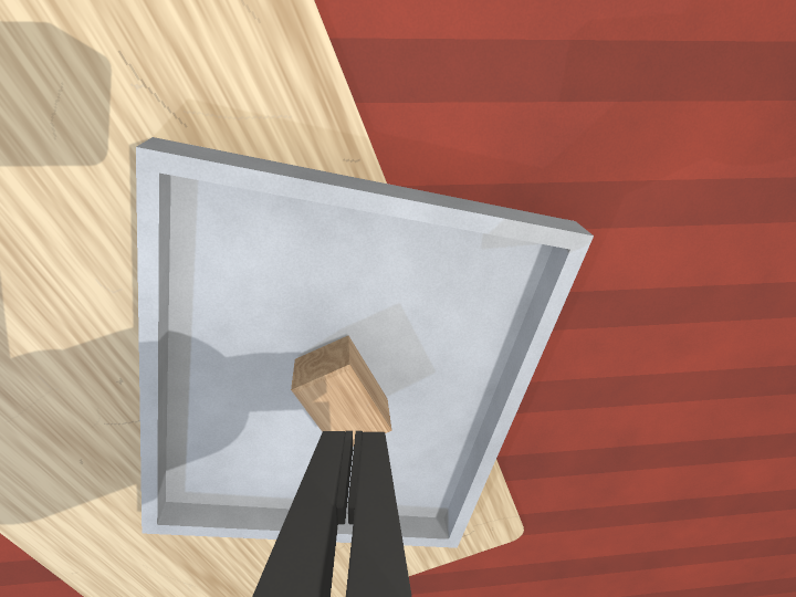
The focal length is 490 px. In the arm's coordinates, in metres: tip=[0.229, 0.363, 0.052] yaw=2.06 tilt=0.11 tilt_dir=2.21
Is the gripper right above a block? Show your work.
Block: pixel (341, 389)
Where the gripper would land: (349, 333)
Error right in the image ≈ -0.004 m
Error up in the image ≈ -0.010 m
Image right, in the arm's axes = (cos(yaw), sin(yaw)) = (cos(2.06), sin(2.06)) = (-0.470, 0.883)
Image up, in the arm's axes = (-sin(yaw), cos(yaw)) = (-0.883, -0.470)
Move = error right · image right + error up · image up = -0.004 · (-0.470, 0.883) + (-0.010) · (-0.883, -0.470) = (0.011, 0.001) m
Target = tip + move = (0.229, 0.363) + (0.011, 0.001) = (0.240, 0.364) m
Length of the move = √(0.011² + 0.001²) = 0.011 m
Lined up (within 0.02 m)? 0.011 < 0.02, so yes
